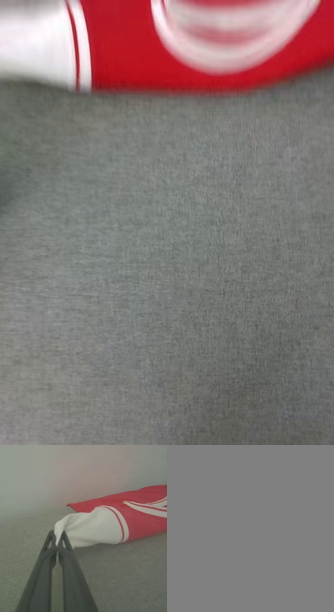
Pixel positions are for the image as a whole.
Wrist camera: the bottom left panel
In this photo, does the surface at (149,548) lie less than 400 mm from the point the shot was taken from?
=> yes
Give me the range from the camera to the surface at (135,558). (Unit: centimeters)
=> 20
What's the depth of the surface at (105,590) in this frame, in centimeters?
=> 16
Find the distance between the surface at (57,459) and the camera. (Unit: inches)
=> 12
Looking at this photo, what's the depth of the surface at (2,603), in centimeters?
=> 14
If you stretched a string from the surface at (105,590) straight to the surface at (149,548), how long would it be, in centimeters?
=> 11
